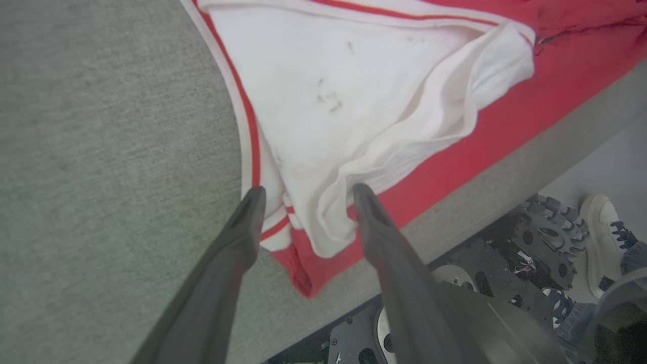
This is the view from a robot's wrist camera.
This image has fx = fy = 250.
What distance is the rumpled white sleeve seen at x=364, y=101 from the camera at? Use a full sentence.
Relative to the camera, the rumpled white sleeve seen at x=364, y=101 sits at a depth of 0.13 meters.

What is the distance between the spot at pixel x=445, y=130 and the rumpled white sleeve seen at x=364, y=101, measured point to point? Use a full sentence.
Taking depth into account, the spot at pixel x=445, y=130 and the rumpled white sleeve seen at x=364, y=101 are 0.04 meters apart.

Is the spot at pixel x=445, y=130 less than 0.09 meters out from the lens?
No

